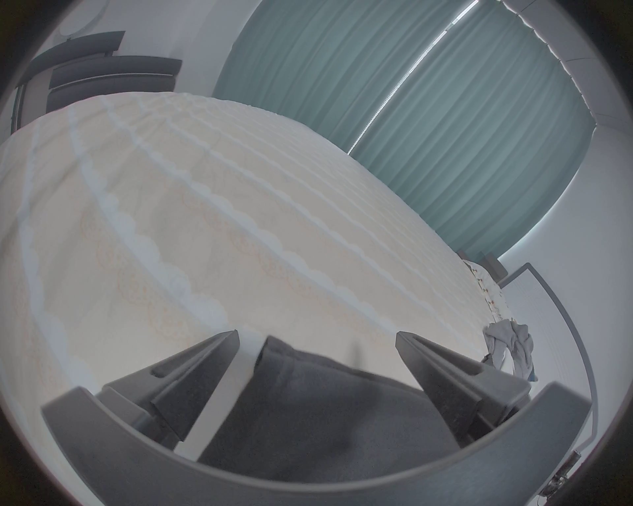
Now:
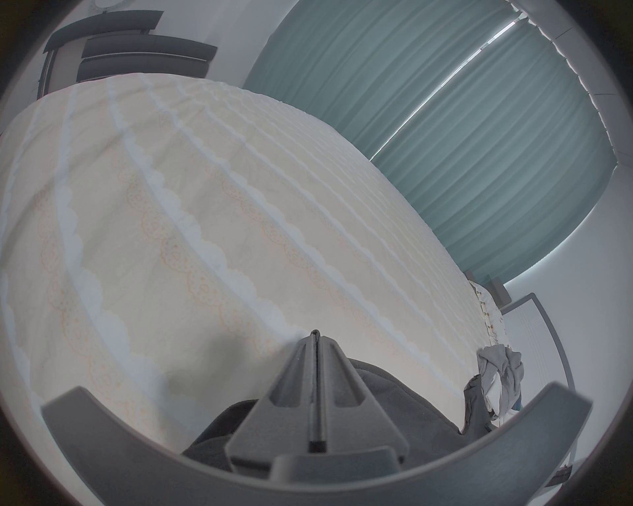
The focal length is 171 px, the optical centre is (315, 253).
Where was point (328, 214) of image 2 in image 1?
[306, 213]
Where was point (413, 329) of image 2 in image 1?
[417, 323]
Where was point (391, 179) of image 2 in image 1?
[372, 170]
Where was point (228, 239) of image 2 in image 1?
[191, 259]
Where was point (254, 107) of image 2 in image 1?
[219, 113]
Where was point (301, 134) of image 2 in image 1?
[272, 135]
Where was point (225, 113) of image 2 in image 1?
[187, 123]
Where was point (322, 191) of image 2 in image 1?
[298, 189]
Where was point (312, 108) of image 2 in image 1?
[284, 109]
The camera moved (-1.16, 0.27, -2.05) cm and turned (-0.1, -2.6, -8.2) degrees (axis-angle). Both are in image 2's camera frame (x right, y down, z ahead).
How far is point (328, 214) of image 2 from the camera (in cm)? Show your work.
In image 1: (306, 213)
Lens distortion: small
Without the rotation = (306, 213) rotated by (0.1, 2.6, 8.2) degrees = (320, 212)
Disparity in x = 320 - 328 = -8 px, too small to triangulate
Depth: about 23.6 cm
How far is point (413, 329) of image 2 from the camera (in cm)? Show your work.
In image 1: (417, 323)
Lens distortion: too large to triangulate
Depth: about 21.0 cm
